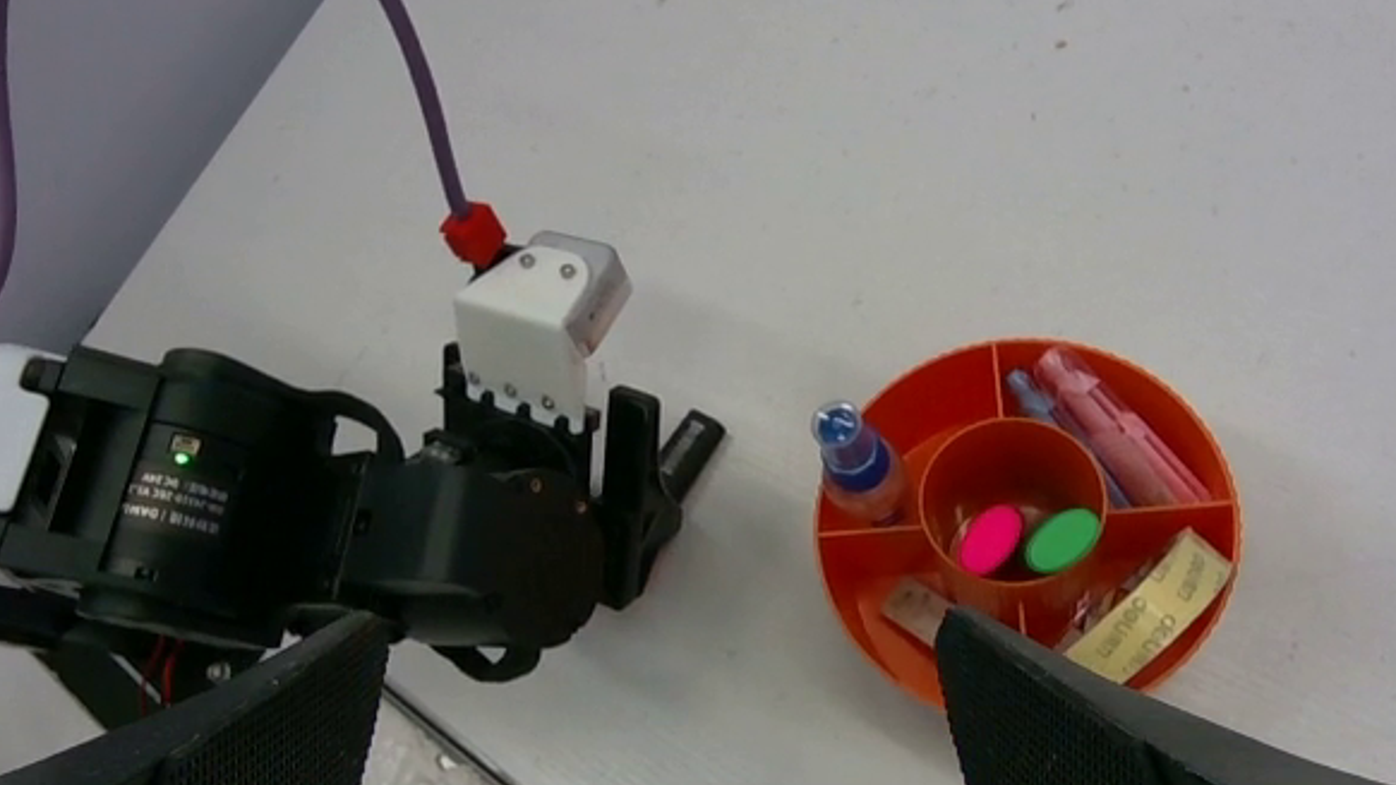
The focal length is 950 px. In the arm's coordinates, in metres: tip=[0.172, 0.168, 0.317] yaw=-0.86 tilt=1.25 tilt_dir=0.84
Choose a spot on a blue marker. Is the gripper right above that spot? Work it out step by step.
Blue marker: at (1025, 385)
Where the gripper would land: (920, 751)
Error right in the picture: about 0.062 m
Error up in the picture: about 0.134 m
Picture right, in the arm's axes = (cos(yaw), sin(yaw)) = (cos(-0.86), sin(-0.86)) = (0.652, -0.758)
Picture up, in the arm's axes = (-sin(yaw), cos(yaw)) = (0.758, 0.652)
Move = error right * picture right + error up * picture up = 0.062 * (0.652, -0.758) + 0.134 * (0.758, 0.652) = (0.142, 0.040) m
Goal = tip + move = (0.172, 0.168) + (0.142, 0.040) = (0.314, 0.208) m
Distance to move = sqrt(0.142^2 + 0.040^2) = 0.148 m
Lined up (within 0.02 m)? 0.148 >= 0.02, so no
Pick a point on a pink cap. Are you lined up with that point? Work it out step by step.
Pink cap: at (989, 541)
Where the gripper would land: (920, 751)
Error right in the picture: about 0.044 m
Error up in the picture: about 0.057 m
Picture right, in the arm's axes = (cos(yaw), sin(yaw)) = (cos(-0.86), sin(-0.86)) = (0.652, -0.758)
Picture up, in the arm's axes = (-sin(yaw), cos(yaw)) = (0.758, 0.652)
Move = error right * picture right + error up * picture up = 0.044 * (0.652, -0.758) + 0.057 * (0.758, 0.652) = (0.072, 0.004) m
Goal = tip + move = (0.172, 0.168) + (0.072, 0.004) = (0.244, 0.172) m
Distance to move = sqrt(0.072^2 + 0.004^2) = 0.072 m
Lined up (within 0.02 m)? 0.072 >= 0.02, so no
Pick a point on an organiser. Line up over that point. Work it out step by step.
Organiser: at (972, 452)
Where the gripper would land: (920, 751)
Error right in the picture: about 0.041 m
Error up in the picture: about 0.098 m
Picture right, in the arm's axes = (cos(yaw), sin(yaw)) = (cos(-0.86), sin(-0.86)) = (0.652, -0.758)
Picture up, in the arm's axes = (-sin(yaw), cos(yaw)) = (0.758, 0.652)
Move = error right * picture right + error up * picture up = 0.041 * (0.652, -0.758) + 0.098 * (0.758, 0.652) = (0.101, 0.033) m
Goal = tip + move = (0.172, 0.168) + (0.101, 0.033) = (0.273, 0.201) m
Distance to move = sqrt(0.101^2 + 0.033^2) = 0.106 m
Already lined up (within 0.02 m)? 0.106 >= 0.02, so no
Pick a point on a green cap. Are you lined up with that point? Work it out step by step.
Green cap: at (1063, 541)
Where the gripper would land: (920, 751)
Error right in the picture: about 0.067 m
Error up in the picture: about 0.055 m
Picture right, in the arm's axes = (cos(yaw), sin(yaw)) = (cos(-0.86), sin(-0.86)) = (0.652, -0.758)
Picture up, in the arm's axes = (-sin(yaw), cos(yaw)) = (0.758, 0.652)
Move = error right * picture right + error up * picture up = 0.067 * (0.652, -0.758) + 0.055 * (0.758, 0.652) = (0.085, -0.015) m
Goal = tip + move = (0.172, 0.168) + (0.085, -0.015) = (0.257, 0.153) m
Distance to move = sqrt(0.085^2 + (-0.015)^2) = 0.086 m
Lined up (within 0.02 m)? 0.086 >= 0.02, so no
